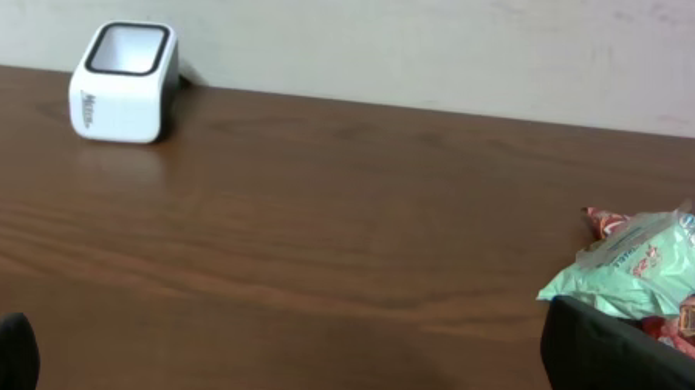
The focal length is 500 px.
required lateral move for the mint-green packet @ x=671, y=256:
right
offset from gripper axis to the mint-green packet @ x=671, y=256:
10 inches right; 4 inches down
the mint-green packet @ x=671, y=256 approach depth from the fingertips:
8 inches
